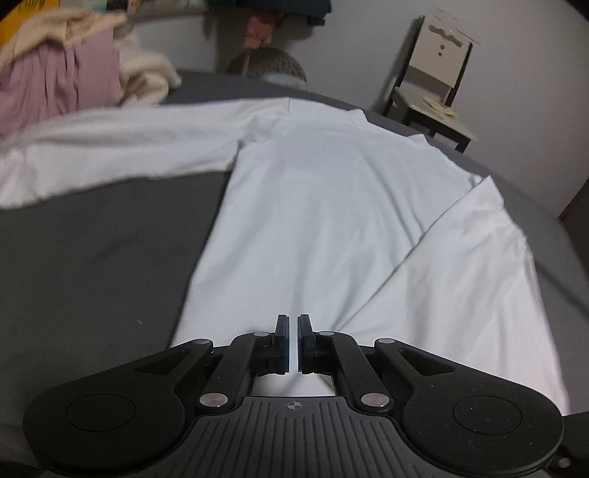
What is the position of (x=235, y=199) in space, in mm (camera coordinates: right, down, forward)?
(-50, -47, 219)

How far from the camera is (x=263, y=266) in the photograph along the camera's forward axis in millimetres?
186

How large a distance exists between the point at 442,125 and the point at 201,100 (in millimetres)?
1159

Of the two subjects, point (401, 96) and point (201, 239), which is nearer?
point (201, 239)

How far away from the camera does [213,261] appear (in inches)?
7.07

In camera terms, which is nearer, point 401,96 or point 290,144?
point 290,144

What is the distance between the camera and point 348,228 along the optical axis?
233 millimetres

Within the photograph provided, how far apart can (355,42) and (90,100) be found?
1.56 metres

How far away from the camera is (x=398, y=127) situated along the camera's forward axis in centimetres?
48.2

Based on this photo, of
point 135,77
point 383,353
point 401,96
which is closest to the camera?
point 383,353

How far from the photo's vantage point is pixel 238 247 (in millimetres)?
191

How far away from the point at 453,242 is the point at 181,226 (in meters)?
0.27

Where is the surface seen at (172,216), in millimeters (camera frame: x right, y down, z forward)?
(-96, -31, 200)

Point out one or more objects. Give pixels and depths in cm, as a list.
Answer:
- grey bed [92,257]: 15.6 cm
- wooden chair [434,60]: 112.9 cm
- woven basket [268,68]: 133.8 cm

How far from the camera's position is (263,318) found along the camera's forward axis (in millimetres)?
162

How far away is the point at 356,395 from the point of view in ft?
0.20

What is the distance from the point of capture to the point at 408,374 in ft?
0.22
